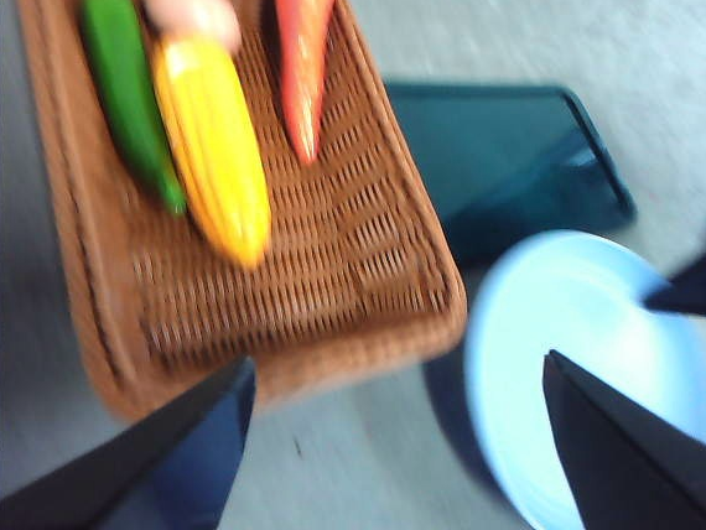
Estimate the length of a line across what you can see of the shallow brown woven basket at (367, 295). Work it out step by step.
Physical size ≈ 19.8 cm
Edges: (51, 184), (396, 124)
Size in pixels = √((396 - 51)² + (184 - 124)²) = 350 px
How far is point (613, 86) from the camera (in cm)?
66.0
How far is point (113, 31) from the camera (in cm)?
31.8
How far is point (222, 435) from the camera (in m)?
0.10
